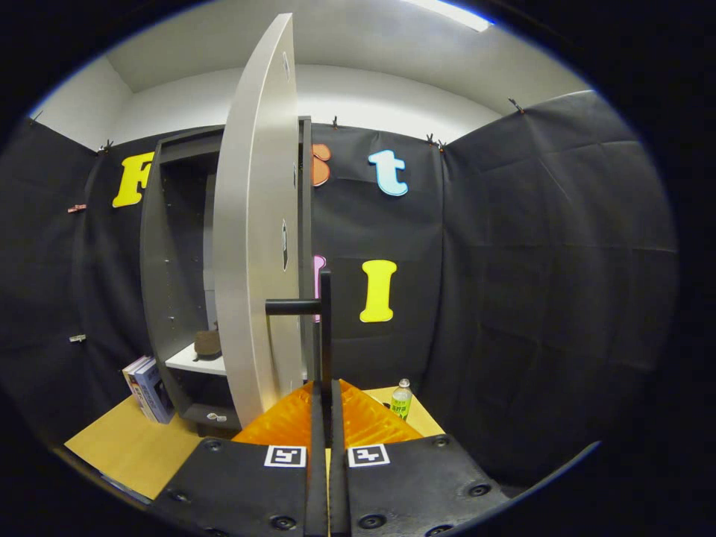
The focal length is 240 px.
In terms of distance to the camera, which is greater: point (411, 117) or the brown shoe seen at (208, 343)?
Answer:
It would be point (411, 117).
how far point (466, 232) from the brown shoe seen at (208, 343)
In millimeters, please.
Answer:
Roughly 1043 mm in a straight line.
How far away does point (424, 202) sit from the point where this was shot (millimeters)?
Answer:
Its depth is about 1073 mm.
